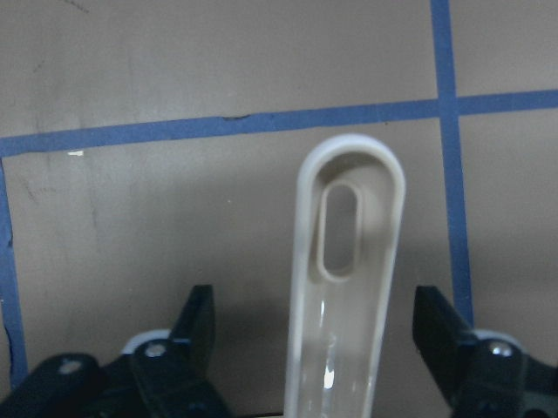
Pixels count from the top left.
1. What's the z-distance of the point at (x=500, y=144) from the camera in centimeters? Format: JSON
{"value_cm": 20.9}
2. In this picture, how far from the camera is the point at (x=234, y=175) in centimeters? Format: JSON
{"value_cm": 20.7}
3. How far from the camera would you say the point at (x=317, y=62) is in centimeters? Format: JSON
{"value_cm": 20.7}
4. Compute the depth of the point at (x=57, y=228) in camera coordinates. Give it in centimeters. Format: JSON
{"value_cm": 20.7}
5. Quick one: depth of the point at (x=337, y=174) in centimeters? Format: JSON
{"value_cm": 20.0}
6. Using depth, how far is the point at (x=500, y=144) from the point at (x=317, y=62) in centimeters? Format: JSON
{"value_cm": 10.4}
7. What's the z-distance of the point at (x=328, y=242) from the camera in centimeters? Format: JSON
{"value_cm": 20.8}
